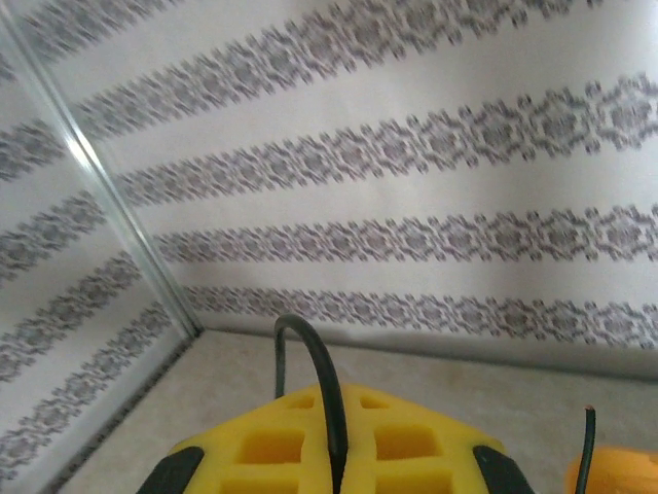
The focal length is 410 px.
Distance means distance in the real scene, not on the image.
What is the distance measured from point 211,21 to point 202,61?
0.181 ft

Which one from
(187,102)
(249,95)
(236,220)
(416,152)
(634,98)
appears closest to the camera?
(634,98)

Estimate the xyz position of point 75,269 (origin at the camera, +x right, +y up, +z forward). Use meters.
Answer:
(-0.462, -0.032, 0.730)

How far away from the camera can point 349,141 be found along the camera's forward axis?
1.707 ft

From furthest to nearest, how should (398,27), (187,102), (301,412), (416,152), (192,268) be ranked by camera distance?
(192,268), (187,102), (416,152), (398,27), (301,412)

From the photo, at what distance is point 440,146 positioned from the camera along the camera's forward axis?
47.3cm

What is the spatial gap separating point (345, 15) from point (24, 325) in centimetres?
68.3

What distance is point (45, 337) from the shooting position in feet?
2.258

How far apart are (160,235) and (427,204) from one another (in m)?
0.545

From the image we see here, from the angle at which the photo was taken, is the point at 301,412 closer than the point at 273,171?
Yes

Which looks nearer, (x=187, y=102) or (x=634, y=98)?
(x=634, y=98)

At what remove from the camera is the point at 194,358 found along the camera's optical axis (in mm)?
830

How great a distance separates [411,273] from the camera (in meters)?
0.598

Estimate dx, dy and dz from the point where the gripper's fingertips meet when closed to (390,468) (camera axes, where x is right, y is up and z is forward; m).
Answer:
(0.008, 0.003, -0.033)

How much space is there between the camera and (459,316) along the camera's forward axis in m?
0.604

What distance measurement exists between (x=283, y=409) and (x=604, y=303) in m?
0.544

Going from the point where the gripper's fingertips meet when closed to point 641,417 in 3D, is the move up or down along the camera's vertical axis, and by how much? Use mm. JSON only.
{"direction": "down", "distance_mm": 159}

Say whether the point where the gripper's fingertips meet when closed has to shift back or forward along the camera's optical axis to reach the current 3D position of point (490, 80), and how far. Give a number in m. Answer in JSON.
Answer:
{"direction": "forward", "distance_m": 0.319}

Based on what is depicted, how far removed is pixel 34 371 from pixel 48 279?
154 millimetres

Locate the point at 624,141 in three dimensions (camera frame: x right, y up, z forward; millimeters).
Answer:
(289, 107, 391)

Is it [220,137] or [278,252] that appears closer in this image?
[220,137]

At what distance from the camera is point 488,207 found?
489 millimetres

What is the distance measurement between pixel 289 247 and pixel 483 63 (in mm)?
396

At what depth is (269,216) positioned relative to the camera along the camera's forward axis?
0.655 metres

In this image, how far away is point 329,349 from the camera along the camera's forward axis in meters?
0.731

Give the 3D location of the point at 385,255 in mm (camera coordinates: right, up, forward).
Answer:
(83, -6, 601)

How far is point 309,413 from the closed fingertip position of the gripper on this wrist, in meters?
0.018
